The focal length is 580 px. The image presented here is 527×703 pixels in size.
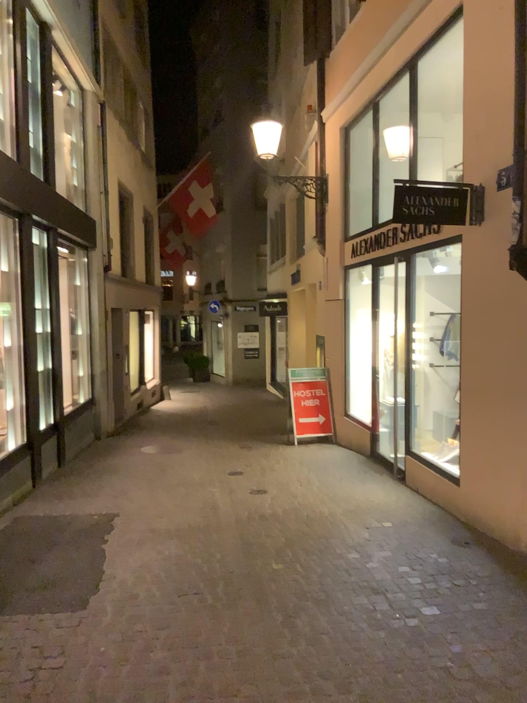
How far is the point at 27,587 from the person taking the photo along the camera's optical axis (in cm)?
373

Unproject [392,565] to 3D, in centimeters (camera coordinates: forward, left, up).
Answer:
(400, -89, -152)

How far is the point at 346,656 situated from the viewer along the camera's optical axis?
289 cm

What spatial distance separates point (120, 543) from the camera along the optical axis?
451 cm

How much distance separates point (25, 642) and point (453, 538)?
3.12 m

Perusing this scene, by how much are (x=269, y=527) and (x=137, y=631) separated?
6.14 feet

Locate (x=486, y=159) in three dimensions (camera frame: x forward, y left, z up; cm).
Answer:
(445, -170, 141)

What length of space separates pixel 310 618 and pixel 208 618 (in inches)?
22.7

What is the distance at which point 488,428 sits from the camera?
15.1ft

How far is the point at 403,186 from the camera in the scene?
4.51m

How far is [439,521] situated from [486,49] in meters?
3.76

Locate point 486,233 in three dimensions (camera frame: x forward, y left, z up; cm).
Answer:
(453, -173, 86)

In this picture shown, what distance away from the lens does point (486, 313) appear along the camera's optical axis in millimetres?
4609

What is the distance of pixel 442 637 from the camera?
9.96ft

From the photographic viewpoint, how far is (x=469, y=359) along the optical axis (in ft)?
15.6

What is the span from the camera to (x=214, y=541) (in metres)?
4.59
